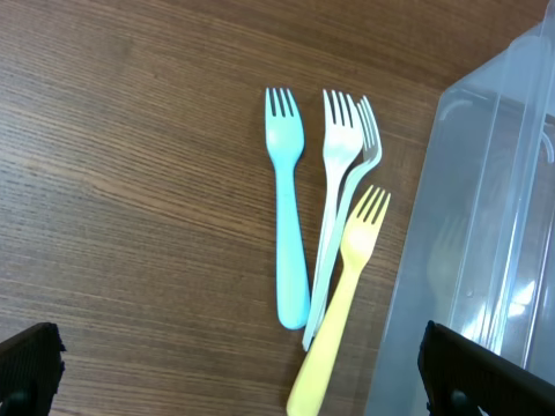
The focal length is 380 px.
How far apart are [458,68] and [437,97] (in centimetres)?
3.2

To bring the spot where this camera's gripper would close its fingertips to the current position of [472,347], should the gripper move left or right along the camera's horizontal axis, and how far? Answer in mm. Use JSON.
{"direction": "right", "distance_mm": 50}

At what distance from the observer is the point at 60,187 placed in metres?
0.21

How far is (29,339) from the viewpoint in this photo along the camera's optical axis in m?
0.08

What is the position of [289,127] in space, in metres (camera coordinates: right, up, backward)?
(0.007, 0.052, -0.245)

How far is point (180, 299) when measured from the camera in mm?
225

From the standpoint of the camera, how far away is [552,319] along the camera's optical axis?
1.024 feet

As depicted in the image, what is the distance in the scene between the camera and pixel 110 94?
0.22 metres

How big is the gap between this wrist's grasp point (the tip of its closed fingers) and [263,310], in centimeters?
15.0

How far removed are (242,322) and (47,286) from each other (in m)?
0.12

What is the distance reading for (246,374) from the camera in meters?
0.23

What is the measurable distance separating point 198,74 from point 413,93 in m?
0.16

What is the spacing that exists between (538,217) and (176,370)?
29.8 centimetres

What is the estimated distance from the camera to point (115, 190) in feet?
0.72

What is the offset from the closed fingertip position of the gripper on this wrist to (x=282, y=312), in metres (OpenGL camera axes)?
(0.013, -0.032, -0.144)

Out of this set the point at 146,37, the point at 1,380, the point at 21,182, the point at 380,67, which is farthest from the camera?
the point at 380,67

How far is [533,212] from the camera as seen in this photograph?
0.32 metres

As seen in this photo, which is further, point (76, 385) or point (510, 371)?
point (76, 385)

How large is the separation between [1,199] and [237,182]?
5.44 inches

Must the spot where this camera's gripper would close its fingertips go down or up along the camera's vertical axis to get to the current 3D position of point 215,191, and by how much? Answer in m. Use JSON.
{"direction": "up", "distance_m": 0.045}

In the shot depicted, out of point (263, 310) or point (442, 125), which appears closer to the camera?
point (263, 310)

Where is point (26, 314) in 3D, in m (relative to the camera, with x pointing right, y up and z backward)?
(-0.142, -0.060, -0.198)

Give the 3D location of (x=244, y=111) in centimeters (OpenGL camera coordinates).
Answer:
(-2.2, 6.4, -24.8)

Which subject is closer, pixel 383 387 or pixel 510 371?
pixel 510 371

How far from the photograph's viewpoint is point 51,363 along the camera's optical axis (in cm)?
8.6

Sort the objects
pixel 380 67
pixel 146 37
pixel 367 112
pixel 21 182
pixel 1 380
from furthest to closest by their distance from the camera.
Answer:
pixel 380 67 > pixel 367 112 > pixel 146 37 > pixel 21 182 > pixel 1 380

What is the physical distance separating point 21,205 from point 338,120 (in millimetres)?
201
